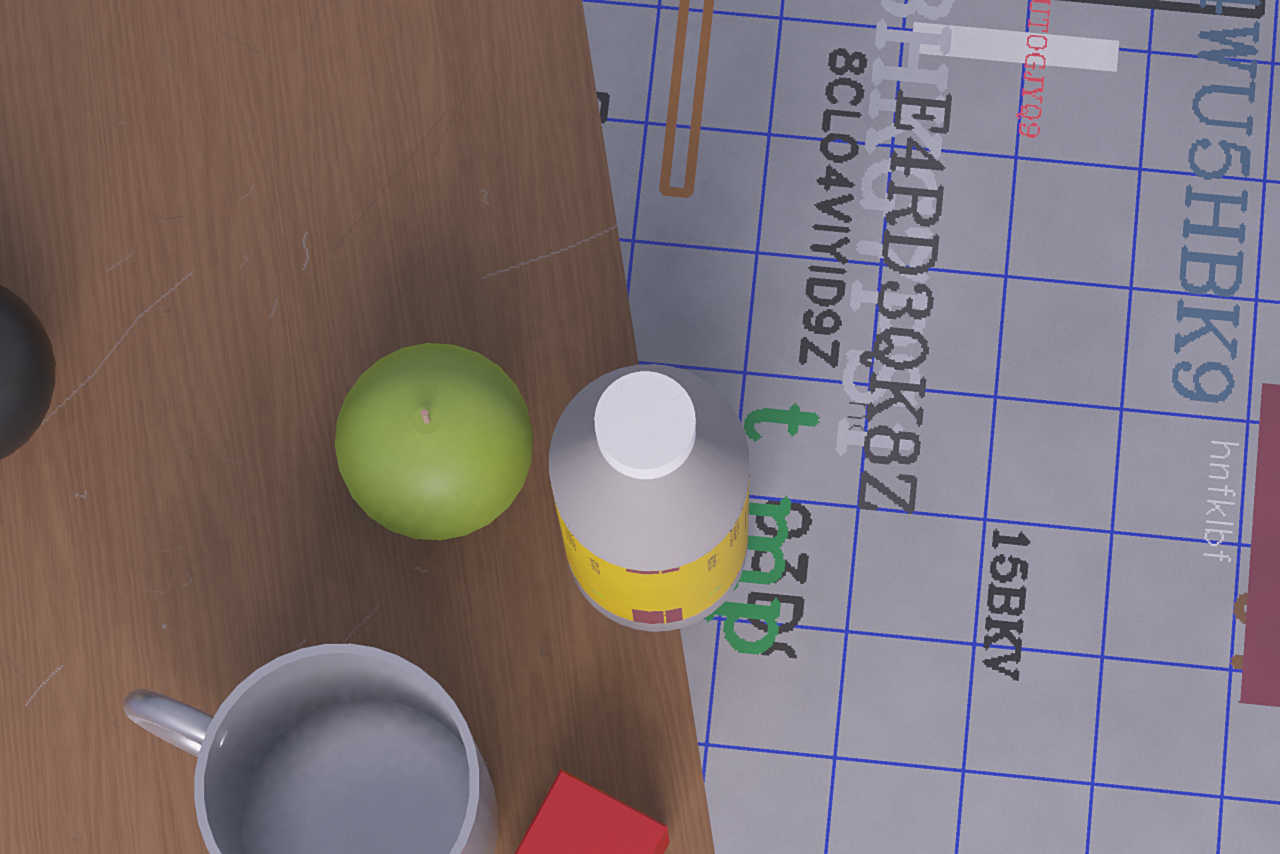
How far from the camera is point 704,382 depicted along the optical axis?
1137 millimetres

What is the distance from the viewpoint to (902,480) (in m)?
1.258

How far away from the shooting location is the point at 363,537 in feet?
4.126

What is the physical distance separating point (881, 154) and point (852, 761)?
216 mm

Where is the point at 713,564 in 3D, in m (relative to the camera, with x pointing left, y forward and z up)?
(-0.024, 1.169, -0.044)

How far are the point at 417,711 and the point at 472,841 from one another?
0.315 feet

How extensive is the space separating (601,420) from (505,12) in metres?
0.267

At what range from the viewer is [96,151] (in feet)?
4.241

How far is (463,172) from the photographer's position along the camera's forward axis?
128.8 centimetres

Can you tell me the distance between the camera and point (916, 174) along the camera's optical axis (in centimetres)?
128.4

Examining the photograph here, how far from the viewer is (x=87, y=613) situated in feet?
4.113

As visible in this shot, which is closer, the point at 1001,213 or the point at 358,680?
the point at 358,680

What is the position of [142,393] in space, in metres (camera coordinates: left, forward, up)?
(0.174, 1.272, 0.012)

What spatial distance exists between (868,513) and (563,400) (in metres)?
0.113

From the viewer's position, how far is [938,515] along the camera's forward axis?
4.117 feet

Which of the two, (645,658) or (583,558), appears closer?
(583,558)

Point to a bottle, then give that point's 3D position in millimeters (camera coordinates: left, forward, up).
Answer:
(652, 495), at (-4, 1103, -21)
